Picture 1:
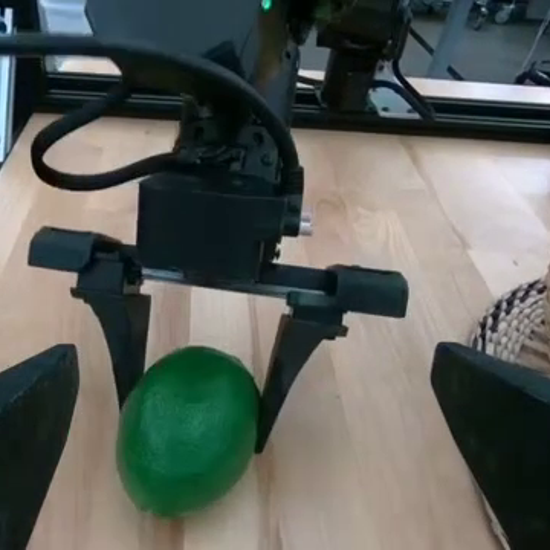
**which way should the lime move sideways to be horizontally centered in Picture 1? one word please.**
Right

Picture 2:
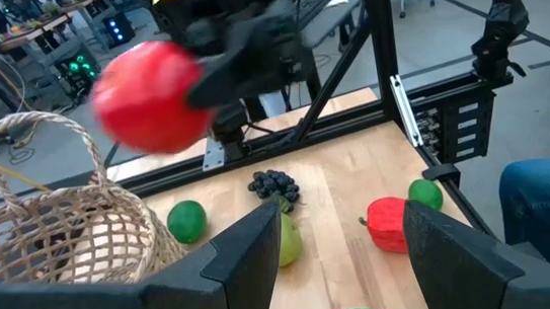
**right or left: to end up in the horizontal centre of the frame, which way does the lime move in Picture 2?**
Right

